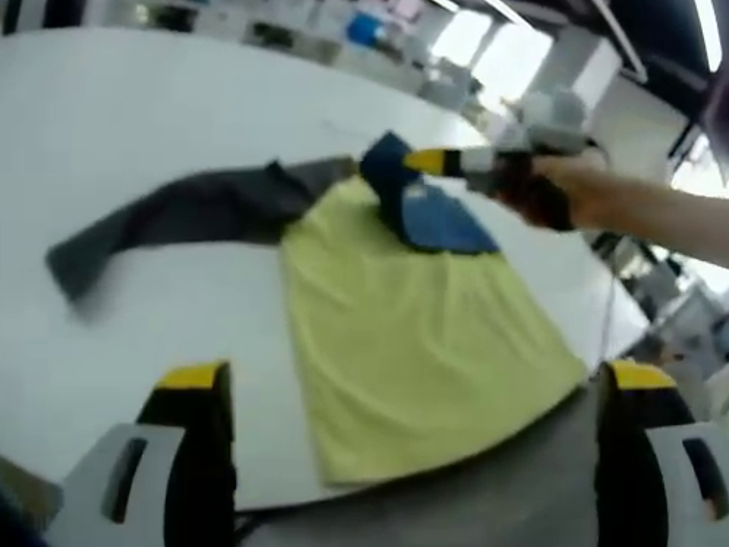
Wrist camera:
1. How much distance separates the camera from point x=437, y=401 (cm)? A rough figure will do. Number only.
25
2. Distance of point x=603, y=195 relative to point x=289, y=13 (cm)? A rough figure will do. Number only.
245
3. Need depth of point x=603, y=195 from the camera. I need it in cm. A rough figure will do. Number only.
21
4. Is point x=486, y=436 set back farther from the camera than point x=358, y=493? Reply YES or NO.
YES.
5. how far away is point x=607, y=140 from the camera in this shot
I need it in cm. A rough figure will do. Number only.
340
